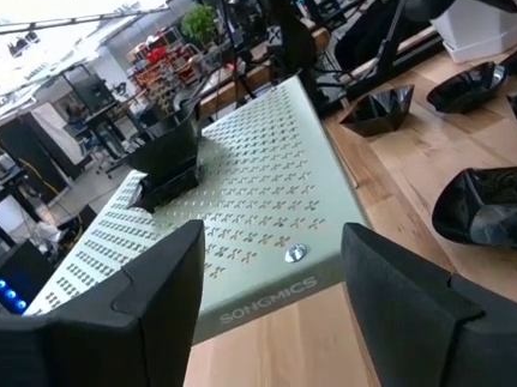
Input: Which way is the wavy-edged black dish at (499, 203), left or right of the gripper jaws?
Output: Hmm, right.
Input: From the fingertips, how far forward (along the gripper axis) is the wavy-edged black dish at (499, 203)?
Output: Around 0.179 m to go.
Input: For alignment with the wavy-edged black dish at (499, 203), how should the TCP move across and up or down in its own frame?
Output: Shift 0.188 m to the right and 0.069 m down.
